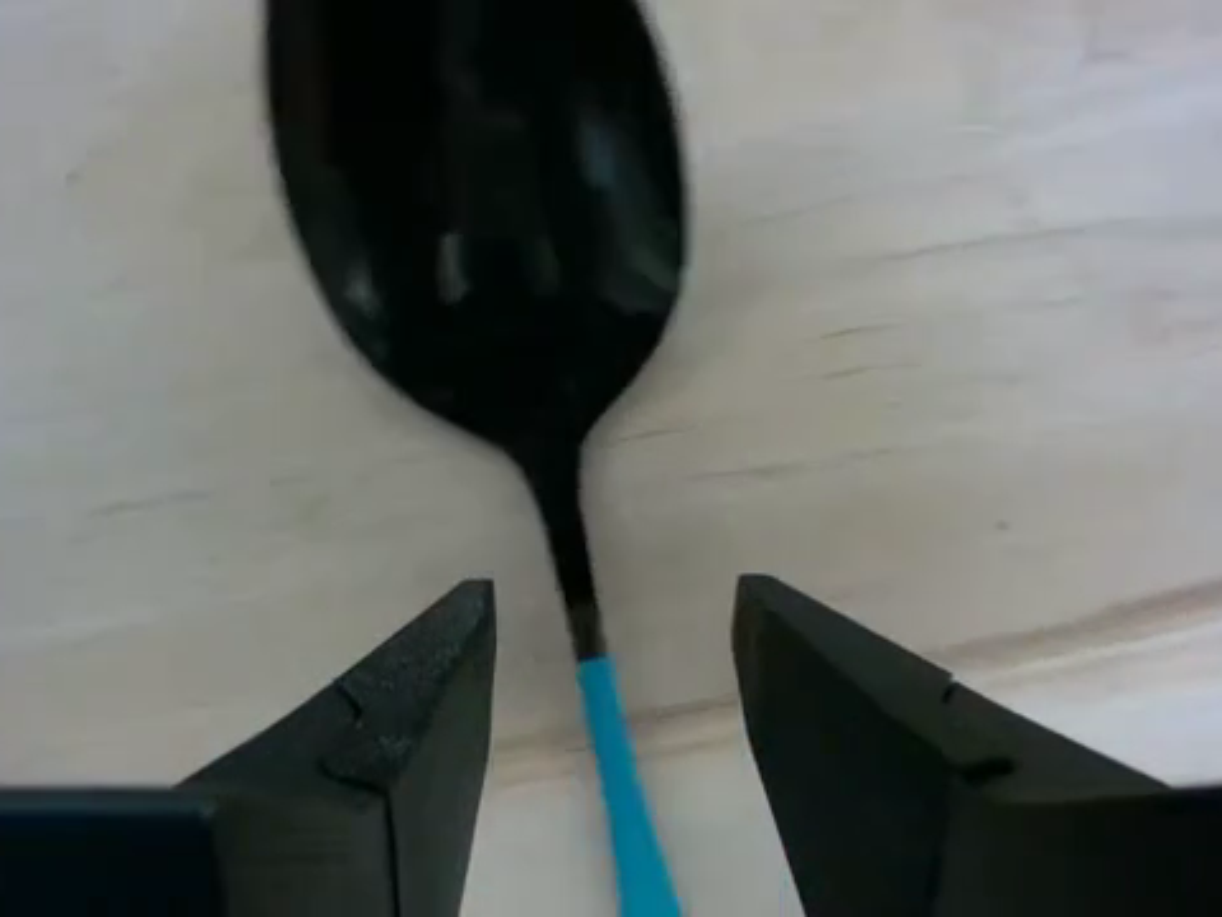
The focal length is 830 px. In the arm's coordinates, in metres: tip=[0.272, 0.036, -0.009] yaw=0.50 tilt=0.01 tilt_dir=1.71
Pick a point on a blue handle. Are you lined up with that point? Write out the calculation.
Blue handle: at (640, 857)
Where the gripper would land: (614, 589)
Gap right in the image ≈ 0.005 m
Gap up in the image ≈ -0.047 m
Image right, in the arm's axes = (cos(yaw), sin(yaw)) = (cos(0.50), sin(0.50)) = (0.878, 0.479)
Image up, in the arm's axes = (-sin(yaw), cos(yaw)) = (-0.479, 0.878)
Move = gap right · image right + gap up · image up = 0.005 · (0.878, 0.479) + (-0.047) · (-0.479, 0.878) = (0.027, -0.039) m
Goal = tip + move = (0.272, 0.036) + (0.027, -0.039) = (0.299, -0.003) m
Distance to move = √(0.027² + (-0.039)²) = 0.047 m
Lined up (within 0.02 m)? 0.047 ≥ 0.02, so no
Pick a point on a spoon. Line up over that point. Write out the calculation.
Spoon: at (479, 156)
Where the gripper would land: (614, 589)
Gap right in the image ≈ -0.017 m
Gap up in the image ≈ 0.057 m
Image right, in the arm's axes = (cos(yaw), sin(yaw)) = (cos(0.50), sin(0.50)) = (0.878, 0.479)
Image up, in the arm's axes = (-sin(yaw), cos(yaw)) = (-0.479, 0.878)
Move = gap right · image right + gap up · image up = -0.017 · (0.878, 0.479) + 0.057 · (-0.479, 0.878) = (-0.042, 0.042) m
Goal = tip + move = (0.272, 0.036) + (-0.042, 0.042) = (0.230, 0.078) m
Distance to move = √((-0.042)² + 0.042²) = 0.059 m
Already lined up (within 0.02 m)? 0.059 ≥ 0.02, so no
